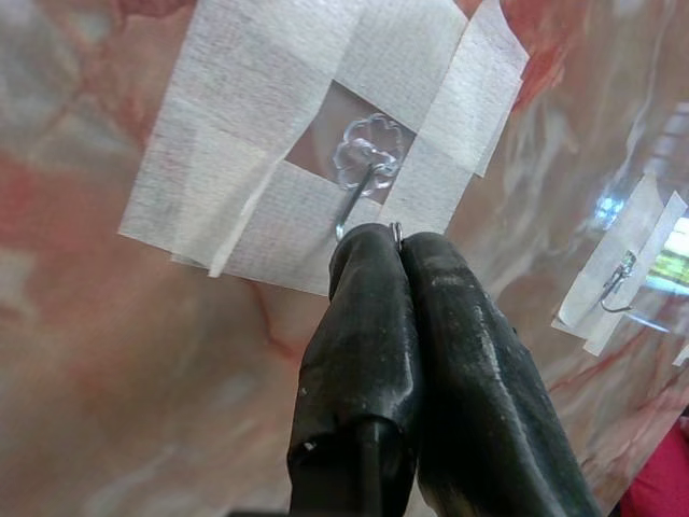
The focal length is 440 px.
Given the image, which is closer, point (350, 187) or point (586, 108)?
point (350, 187)

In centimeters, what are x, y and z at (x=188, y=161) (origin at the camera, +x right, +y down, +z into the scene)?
(-3.5, -2.1, 10.0)

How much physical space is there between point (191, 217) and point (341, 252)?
38mm

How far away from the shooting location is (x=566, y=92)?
0.525 feet

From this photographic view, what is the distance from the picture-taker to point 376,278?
0.068 meters

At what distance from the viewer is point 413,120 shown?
0.127 meters

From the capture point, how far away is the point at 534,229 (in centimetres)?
18.8

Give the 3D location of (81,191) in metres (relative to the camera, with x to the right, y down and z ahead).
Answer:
(-0.055, -0.013, 0.091)

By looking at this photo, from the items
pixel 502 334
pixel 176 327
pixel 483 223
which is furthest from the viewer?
pixel 483 223

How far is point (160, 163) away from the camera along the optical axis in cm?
9.7

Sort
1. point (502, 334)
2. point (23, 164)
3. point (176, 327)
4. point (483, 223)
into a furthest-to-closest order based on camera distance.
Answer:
point (483, 223)
point (176, 327)
point (23, 164)
point (502, 334)

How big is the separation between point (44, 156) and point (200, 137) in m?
0.031

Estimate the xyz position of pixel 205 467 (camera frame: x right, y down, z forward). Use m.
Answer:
(-0.046, 0.072, 0.144)

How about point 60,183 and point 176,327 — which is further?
point 176,327

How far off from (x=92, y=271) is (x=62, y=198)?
0.059ft

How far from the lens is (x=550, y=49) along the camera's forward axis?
146 mm

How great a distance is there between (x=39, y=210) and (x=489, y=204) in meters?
0.140

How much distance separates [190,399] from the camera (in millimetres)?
129

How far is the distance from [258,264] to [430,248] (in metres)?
0.055

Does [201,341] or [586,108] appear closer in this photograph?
[201,341]

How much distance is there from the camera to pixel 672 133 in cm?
21.8

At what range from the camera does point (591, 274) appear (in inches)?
9.22

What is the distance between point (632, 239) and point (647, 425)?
39.9 centimetres
